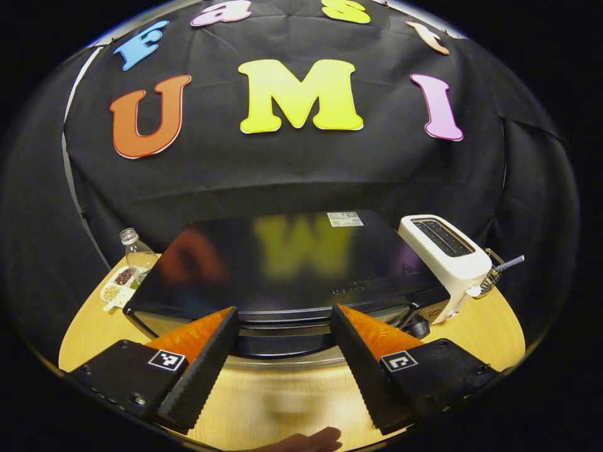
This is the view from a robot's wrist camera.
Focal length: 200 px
| real distance point (423,303) to the white toaster at (446,257) | 0.15 m |
| the electric oven at (292,263)–point (355,144) distance | 0.45 m |
| the white toaster at (446,257) distance to camera | 0.23 m |
| the electric oven at (292,263) z-depth | 0.19 m |
| point (169,201) depth value | 0.50 m |
| point (423,303) camera depth | 0.13 m |
